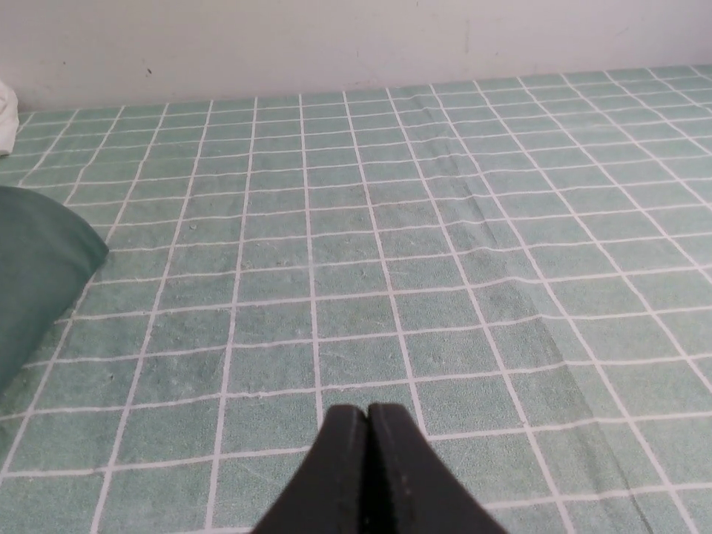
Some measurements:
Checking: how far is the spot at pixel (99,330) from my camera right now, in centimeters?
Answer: It's 39.7 cm away.
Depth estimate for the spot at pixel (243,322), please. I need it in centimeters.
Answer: Depth: 40.0 cm.
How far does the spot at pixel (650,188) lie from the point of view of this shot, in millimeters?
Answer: It's roughly 529 mm from the lens.
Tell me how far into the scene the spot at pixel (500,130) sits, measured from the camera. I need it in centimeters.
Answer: It's 64.4 cm away.
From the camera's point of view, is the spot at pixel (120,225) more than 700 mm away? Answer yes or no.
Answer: no
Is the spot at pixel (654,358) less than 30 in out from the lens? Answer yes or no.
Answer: yes
